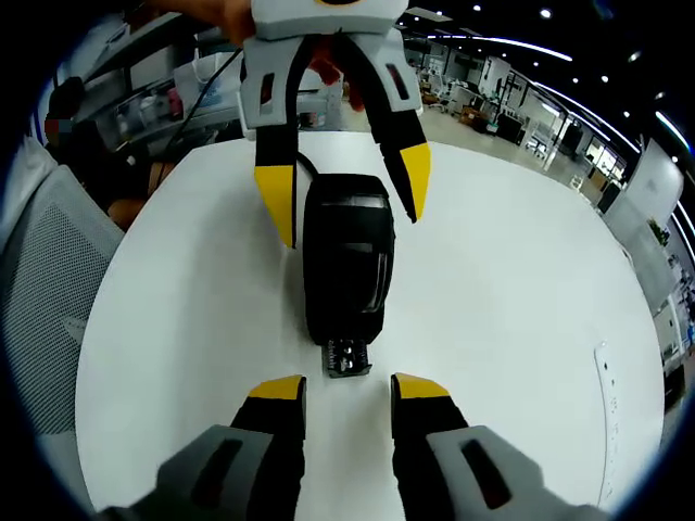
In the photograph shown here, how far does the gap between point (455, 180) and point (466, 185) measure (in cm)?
1.8

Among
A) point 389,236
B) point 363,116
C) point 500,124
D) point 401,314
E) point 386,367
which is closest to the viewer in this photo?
point 389,236

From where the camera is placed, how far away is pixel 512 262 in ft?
0.690

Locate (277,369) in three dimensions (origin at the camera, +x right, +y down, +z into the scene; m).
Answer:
(-0.048, 0.065, 0.131)

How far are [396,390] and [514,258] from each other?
0.215 metres

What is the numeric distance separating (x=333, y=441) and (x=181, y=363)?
0.117m

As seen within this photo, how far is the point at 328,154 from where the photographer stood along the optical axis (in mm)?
305

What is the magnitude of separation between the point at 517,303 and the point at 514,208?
186 millimetres

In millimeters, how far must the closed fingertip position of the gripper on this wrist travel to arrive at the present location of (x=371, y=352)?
22

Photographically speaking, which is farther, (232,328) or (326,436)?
(232,328)

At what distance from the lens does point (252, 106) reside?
0.093 m

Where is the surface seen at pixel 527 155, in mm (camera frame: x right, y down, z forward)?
(3429, -2193, 3125)

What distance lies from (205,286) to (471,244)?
255 millimetres

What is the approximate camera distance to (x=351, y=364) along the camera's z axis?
122 mm

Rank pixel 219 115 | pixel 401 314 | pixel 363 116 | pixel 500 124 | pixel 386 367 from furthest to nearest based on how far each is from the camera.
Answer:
pixel 500 124 → pixel 363 116 → pixel 219 115 → pixel 401 314 → pixel 386 367

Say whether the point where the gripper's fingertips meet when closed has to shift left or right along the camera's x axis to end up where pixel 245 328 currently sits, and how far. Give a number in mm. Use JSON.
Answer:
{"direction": "left", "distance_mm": 78}

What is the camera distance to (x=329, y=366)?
4.83 inches

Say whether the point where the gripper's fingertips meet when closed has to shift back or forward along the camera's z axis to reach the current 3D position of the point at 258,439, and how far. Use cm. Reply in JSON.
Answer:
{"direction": "back", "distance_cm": 7.3}

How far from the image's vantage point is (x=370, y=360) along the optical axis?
5.56 inches

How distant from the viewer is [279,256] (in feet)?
0.609

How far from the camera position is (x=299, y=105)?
0.663 m

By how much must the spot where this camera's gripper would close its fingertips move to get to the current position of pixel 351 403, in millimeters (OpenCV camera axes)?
(-4, 21, -2)

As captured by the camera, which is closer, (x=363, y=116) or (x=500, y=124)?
(x=363, y=116)

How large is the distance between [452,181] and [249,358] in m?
0.327

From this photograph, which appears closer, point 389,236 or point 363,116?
point 389,236

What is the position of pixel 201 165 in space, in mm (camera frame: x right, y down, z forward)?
(-238, -162, 281)

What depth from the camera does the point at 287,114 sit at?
0.328 ft
